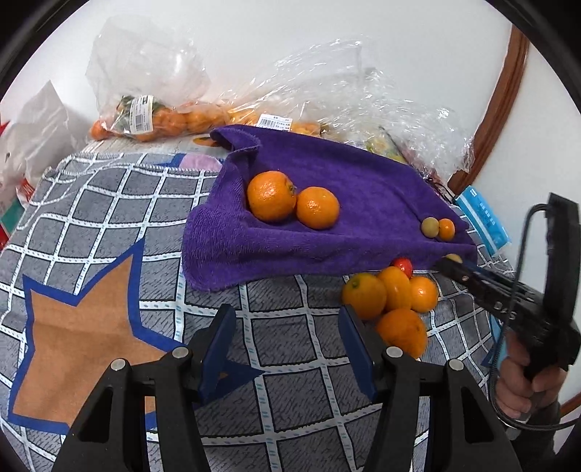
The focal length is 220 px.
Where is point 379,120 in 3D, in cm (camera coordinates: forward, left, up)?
(35.0, -17.8, 25.5)

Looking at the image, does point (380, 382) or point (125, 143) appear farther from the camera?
point (125, 143)

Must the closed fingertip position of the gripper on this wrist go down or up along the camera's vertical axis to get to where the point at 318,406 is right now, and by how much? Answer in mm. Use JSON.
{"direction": "down", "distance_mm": 52}

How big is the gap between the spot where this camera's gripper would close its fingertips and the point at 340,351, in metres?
0.048

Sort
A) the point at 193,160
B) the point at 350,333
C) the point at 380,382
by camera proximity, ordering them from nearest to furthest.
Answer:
the point at 380,382, the point at 350,333, the point at 193,160

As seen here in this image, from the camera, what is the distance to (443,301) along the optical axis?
0.189 m

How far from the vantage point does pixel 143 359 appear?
9.4cm

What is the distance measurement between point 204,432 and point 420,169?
1.661ft

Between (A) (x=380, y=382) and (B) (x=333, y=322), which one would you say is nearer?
(A) (x=380, y=382)

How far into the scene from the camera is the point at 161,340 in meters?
0.103

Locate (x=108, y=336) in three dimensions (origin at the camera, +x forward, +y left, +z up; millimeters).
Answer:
(94, 106, -50)

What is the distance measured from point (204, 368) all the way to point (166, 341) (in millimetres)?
53

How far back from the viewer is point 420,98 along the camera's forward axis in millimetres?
372

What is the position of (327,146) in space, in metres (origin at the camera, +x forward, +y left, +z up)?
(0.306, -0.061, 0.159)

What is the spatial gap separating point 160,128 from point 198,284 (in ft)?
0.863

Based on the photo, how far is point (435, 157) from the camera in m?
0.361

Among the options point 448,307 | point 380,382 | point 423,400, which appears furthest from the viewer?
point 448,307

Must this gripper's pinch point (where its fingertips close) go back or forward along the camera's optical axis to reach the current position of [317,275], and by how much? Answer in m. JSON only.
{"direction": "forward", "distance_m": 0.041}

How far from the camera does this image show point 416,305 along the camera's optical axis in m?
0.167

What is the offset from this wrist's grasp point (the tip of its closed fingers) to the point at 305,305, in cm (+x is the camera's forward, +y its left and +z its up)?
(2.0, -1.3, -0.2)

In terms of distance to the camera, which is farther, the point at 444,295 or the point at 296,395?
the point at 444,295

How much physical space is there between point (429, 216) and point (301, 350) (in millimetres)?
302

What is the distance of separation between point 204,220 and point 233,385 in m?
0.095

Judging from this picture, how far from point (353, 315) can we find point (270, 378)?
58 millimetres

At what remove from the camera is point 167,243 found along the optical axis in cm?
14.9

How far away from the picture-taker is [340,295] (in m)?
0.165

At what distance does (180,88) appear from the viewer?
0.582 feet
